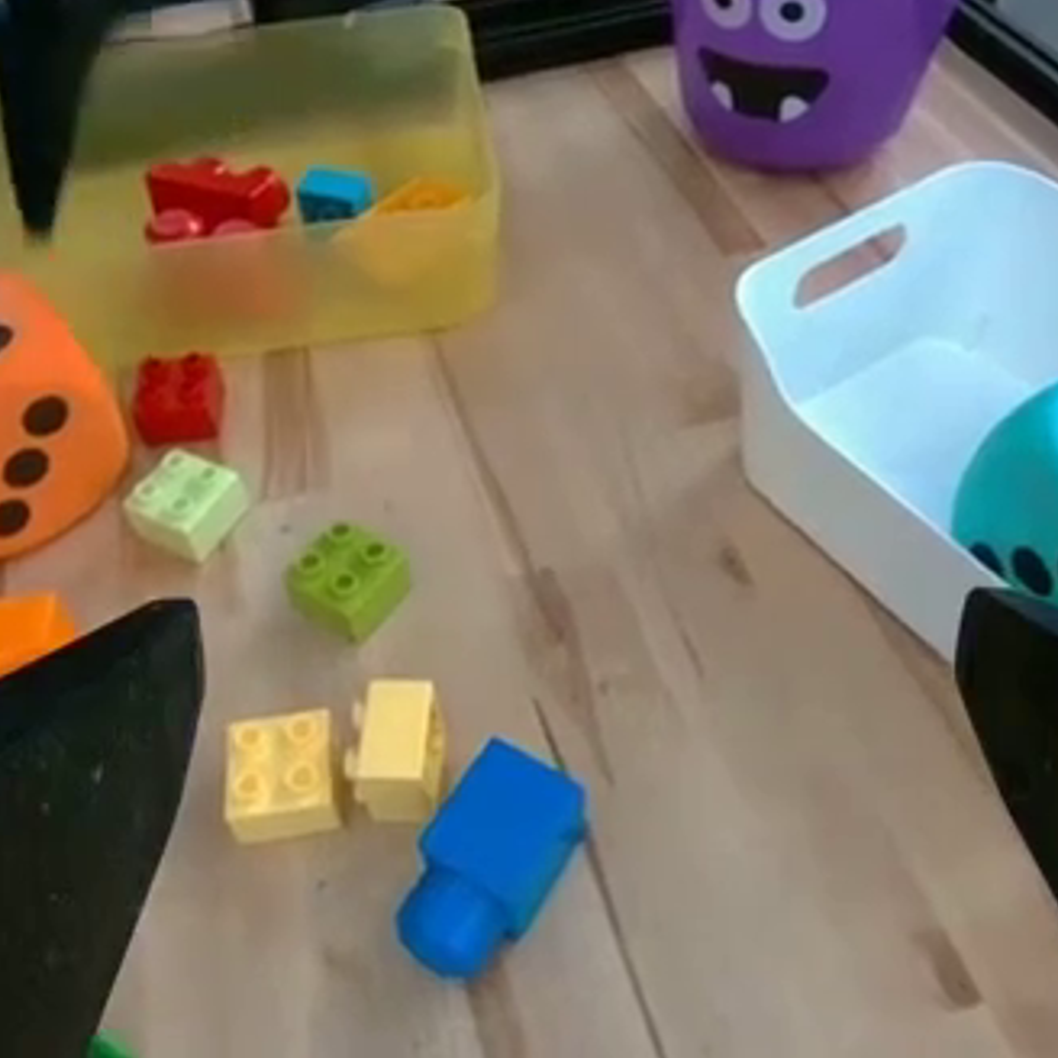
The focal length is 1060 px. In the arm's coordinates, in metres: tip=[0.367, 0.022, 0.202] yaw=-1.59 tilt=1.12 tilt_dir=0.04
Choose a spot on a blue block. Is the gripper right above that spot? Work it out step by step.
Blue block: pixel (501, 837)
Going straight down, the gripper lands: below the image
Offset right in the image ≈ -0.035 m
Offset up in the image ≈ 0.062 m
Image right, in the arm's axes = (cos(yaw), sin(yaw)) = (cos(-1.59), sin(-1.59)) = (-0.019, -1.000)
Image up, in the arm's axes = (-sin(yaw), cos(yaw)) = (1.000, -0.019)
Move = offset right × image right + offset up × image up = -0.035 × (-0.019, -1.000) + 0.062 × (1.000, -0.019) = (0.063, 0.034) m
Target = tip + move = (0.367, 0.022) + (0.063, 0.034) = (0.430, 0.056) m
Distance to move = √(0.063² + 0.034²) = 0.072 m
Lined up (within 0.02 m)? 0.072 ≥ 0.02, so no
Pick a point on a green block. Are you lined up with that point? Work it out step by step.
Green block: pixel (353, 575)
Going straight down, the gripper lands: below the image
Offset right in the image ≈ -0.087 m
Offset up in the image ≈ 0.160 m
Image right, in the arm's axes = (cos(yaw), sin(yaw)) = (cos(-1.59), sin(-1.59)) = (-0.019, -1.000)
Image up, in the arm's axes = (-sin(yaw), cos(yaw)) = (1.000, -0.019)
Move = offset right × image right + offset up × image up = -0.087 × (-0.019, -1.000) + 0.160 × (1.000, -0.019) = (0.162, 0.084) m
Target = tip + move = (0.367, 0.022) + (0.162, 0.084) = (0.529, 0.106) m
Distance to move = √(0.162² + 0.084²) = 0.182 m
Lined up (within 0.02 m)? 0.182 ≥ 0.02, so no
